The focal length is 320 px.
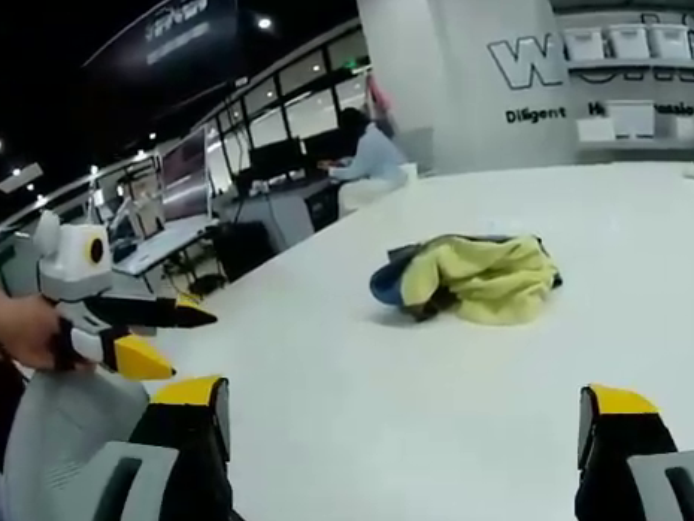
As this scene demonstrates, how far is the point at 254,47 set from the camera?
3804 mm

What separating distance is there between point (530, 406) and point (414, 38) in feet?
9.377

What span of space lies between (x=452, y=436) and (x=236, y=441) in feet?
0.654

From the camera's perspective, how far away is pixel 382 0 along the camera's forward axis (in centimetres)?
215.4

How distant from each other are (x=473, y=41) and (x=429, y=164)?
124.4 centimetres

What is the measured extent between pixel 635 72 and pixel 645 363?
2.751 meters

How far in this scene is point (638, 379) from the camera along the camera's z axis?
6.37 inches

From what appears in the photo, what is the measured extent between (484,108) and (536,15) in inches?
39.71

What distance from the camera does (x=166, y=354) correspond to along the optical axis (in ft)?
1.487

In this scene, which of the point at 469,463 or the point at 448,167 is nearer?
the point at 469,463

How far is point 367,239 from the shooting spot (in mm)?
698

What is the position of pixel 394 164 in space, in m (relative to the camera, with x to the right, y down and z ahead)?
(0.343, -0.707, 2.248)

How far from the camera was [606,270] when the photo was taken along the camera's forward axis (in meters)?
0.308

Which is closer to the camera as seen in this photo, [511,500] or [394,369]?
[511,500]

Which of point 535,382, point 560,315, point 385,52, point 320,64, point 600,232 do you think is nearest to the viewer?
point 535,382

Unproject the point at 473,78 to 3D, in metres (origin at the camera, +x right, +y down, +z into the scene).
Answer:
(1.042, -1.573, 2.232)

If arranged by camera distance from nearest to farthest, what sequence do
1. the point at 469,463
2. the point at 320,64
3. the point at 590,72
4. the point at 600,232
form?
the point at 469,463 < the point at 600,232 < the point at 590,72 < the point at 320,64

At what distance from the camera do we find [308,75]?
3.821 meters

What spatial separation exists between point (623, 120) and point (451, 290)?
2229 millimetres

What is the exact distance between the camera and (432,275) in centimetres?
34.8

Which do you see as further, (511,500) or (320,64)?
(320,64)

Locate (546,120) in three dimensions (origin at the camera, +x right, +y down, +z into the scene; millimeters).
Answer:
(1609, -1159, 2030)

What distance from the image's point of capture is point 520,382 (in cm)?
22.6
